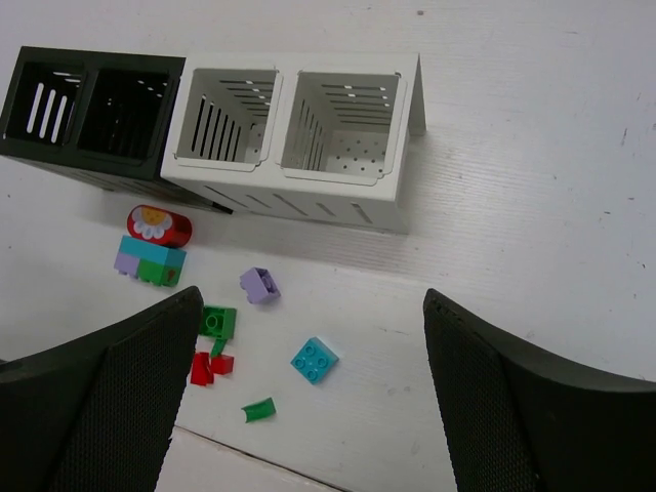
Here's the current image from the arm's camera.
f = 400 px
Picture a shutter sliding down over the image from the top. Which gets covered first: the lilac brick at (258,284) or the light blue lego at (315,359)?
the lilac brick
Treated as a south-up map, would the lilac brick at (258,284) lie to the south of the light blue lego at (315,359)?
yes
